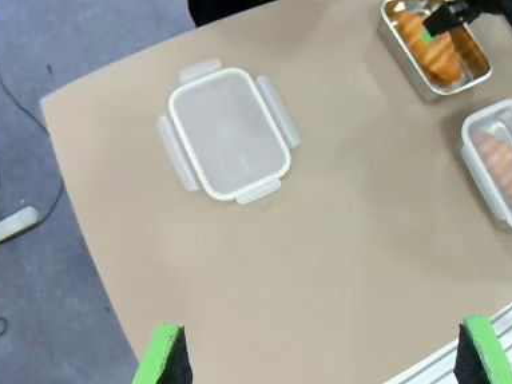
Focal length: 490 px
The lid @ <230, 133> stays put; if you carried the pan @ <472, 54> there, would you move it right or left across the image?

left

Down or up: in the picture, where is the lid @ <230, 133> compared with the pan @ <472, 54>?

down

Is a finger opening of 29 cm too small for the lid @ <230, 133>? (yes/no)

No.

